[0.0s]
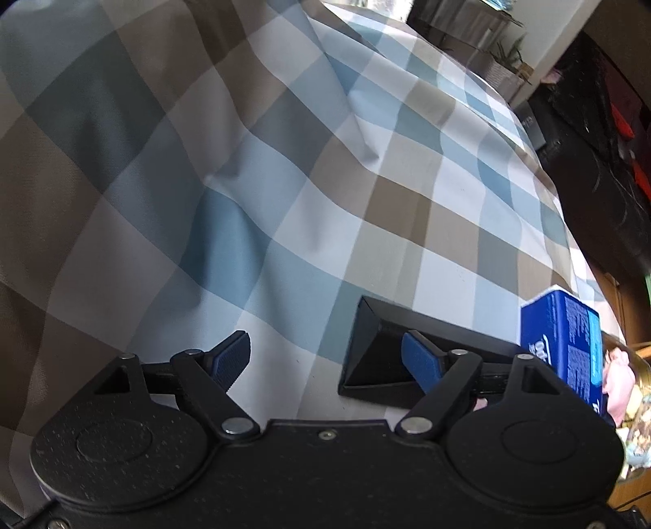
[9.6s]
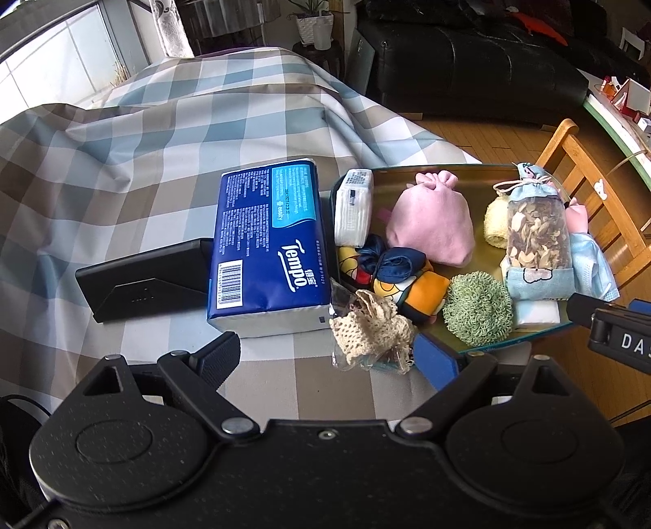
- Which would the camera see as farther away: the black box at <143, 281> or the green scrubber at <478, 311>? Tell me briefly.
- It would be the black box.
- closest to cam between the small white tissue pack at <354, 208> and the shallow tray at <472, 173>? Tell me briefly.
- The small white tissue pack, it seems.
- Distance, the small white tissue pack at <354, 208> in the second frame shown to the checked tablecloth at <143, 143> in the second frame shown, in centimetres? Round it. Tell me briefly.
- About 39 centimeters, straight-line.
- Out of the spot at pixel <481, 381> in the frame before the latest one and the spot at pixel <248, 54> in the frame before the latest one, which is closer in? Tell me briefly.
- The spot at pixel <481, 381> in the frame before the latest one sits closer.
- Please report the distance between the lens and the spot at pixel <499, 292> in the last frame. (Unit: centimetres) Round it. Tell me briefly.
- The camera is 22 centimeters from the spot at pixel <499, 292> in the last frame.
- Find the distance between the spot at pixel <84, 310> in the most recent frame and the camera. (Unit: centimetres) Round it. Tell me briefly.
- It's roughly 27 centimeters from the lens.
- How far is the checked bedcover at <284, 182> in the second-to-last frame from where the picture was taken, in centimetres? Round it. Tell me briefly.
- Roughly 22 centimeters.
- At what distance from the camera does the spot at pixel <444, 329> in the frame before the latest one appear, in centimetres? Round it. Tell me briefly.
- About 19 centimeters from the camera.
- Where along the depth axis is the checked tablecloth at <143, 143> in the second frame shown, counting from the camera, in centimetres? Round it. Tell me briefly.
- Looks like 40 centimeters.
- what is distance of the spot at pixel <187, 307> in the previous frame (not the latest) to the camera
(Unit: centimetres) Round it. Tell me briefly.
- Around 17 centimeters.
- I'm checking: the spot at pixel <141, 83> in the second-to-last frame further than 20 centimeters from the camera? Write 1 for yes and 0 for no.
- 0
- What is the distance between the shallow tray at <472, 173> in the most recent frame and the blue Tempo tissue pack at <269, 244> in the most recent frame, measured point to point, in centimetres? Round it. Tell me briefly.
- Roughly 25 centimeters in a straight line.
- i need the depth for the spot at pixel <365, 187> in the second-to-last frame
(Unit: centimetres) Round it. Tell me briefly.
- That's 28 centimeters.
